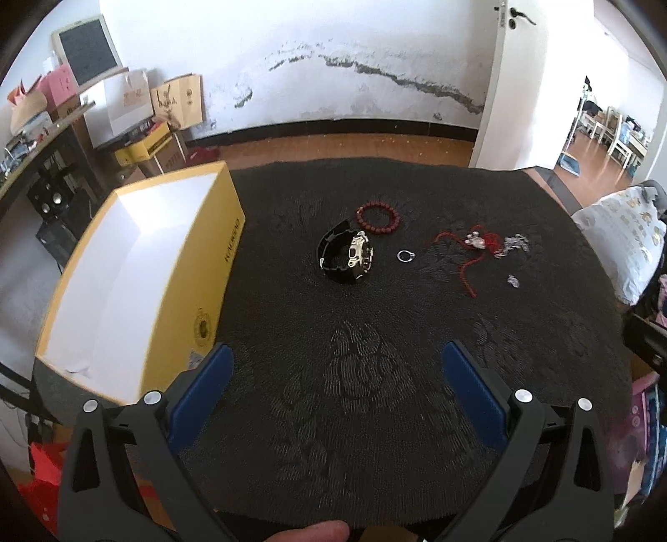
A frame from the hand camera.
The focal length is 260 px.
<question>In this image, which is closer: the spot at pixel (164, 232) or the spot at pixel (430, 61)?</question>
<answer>Going with the spot at pixel (164, 232).</answer>
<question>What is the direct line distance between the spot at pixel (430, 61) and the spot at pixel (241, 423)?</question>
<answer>About 173.8 cm, straight-line.</answer>
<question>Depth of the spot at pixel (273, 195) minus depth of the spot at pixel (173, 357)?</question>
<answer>Around 23.5 cm, I think.</answer>
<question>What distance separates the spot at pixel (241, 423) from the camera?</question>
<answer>Somewhere near 21.6 cm.</answer>
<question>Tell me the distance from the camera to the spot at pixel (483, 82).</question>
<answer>The spot at pixel (483, 82) sits about 108.5 cm away.</answer>
